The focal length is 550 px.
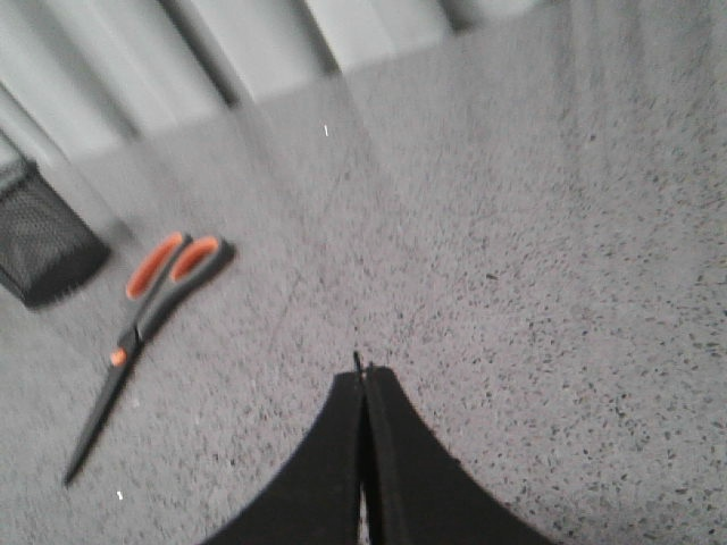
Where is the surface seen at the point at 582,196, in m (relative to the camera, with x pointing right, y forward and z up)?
(0.114, 0.298, 0.034)

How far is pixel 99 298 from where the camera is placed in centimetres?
43.7

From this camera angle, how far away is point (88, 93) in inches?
28.10

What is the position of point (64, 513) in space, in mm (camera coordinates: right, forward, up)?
(-151, 278, -126)

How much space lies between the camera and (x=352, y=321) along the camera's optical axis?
29.8cm

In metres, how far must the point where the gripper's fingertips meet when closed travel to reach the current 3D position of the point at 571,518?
0.108

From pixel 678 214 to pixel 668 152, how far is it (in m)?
0.051

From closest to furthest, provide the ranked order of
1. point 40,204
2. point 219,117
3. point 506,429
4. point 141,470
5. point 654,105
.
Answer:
point 506,429 → point 141,470 → point 654,105 → point 40,204 → point 219,117

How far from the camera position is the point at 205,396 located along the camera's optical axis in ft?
0.987

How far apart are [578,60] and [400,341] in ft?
0.891

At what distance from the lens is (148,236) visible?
49.0 centimetres

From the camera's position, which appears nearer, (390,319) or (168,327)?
(390,319)

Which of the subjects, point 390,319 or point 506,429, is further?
point 390,319

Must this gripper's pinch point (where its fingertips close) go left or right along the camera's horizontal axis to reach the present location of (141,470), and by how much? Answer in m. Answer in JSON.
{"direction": "left", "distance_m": 0.114}

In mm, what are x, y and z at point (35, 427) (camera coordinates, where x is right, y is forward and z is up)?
(-202, 342, -102)

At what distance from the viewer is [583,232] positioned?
0.278 metres

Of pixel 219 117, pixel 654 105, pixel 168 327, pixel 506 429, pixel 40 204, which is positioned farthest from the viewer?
pixel 219 117

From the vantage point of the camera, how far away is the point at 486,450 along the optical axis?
0.701 feet

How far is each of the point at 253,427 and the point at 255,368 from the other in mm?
39

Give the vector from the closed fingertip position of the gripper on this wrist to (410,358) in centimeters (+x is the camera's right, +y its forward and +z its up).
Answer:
(2.0, 14.5, -1.4)

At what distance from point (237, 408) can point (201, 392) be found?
3.2 centimetres

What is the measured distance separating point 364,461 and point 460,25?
574 mm

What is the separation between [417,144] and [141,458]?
0.906ft

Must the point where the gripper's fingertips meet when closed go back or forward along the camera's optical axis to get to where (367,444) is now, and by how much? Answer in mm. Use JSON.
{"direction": "back", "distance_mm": 26}

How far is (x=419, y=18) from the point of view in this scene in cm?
56.5

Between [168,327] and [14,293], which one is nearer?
[168,327]

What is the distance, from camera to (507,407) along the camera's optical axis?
0.223m
